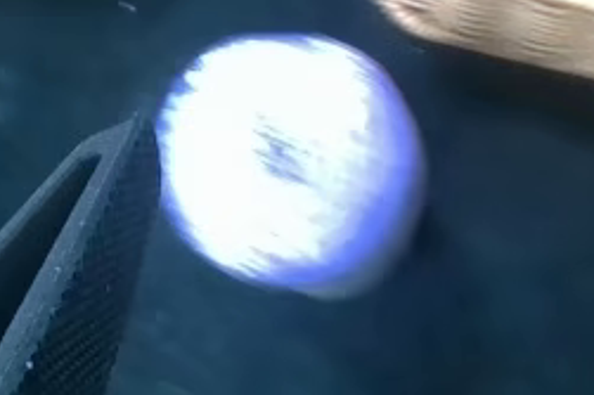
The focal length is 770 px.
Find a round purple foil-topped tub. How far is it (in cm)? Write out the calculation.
Position in the image: (292, 152)
Opposite edges: (291, 36), (291, 289)
Apparent span = 289 − 36 = 253 px
True span ≈ 6.5 cm
Distance = focal length × true span / apparent span = 770 × 6.5 / 253 = 19.8 cm
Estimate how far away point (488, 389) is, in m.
0.285
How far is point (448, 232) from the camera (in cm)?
29.7
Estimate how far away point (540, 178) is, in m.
0.299
